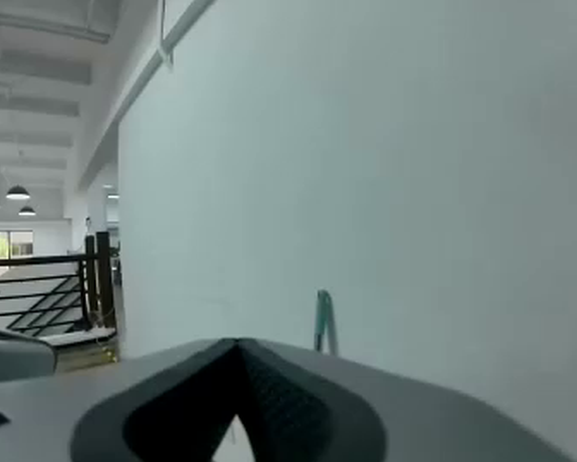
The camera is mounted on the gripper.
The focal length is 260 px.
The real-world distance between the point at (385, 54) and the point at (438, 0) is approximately 15.1 centimetres.
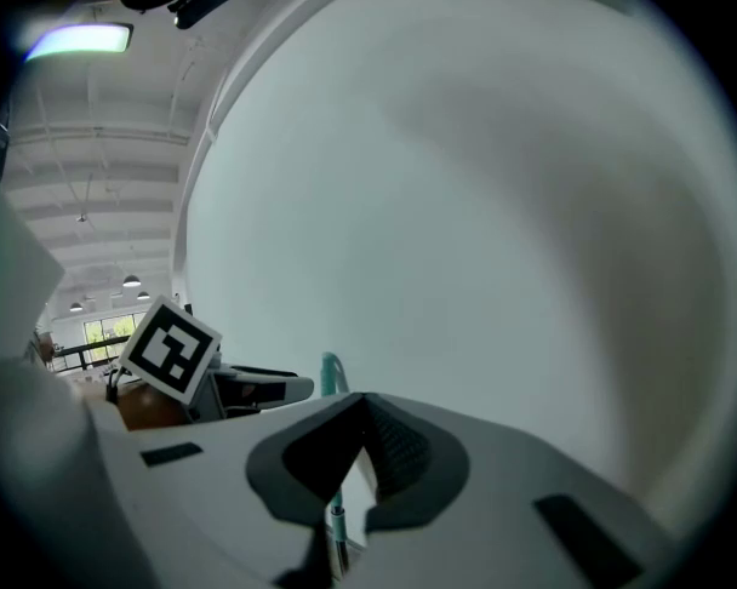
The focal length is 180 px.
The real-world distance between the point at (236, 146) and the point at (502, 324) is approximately 84.5 centimetres.
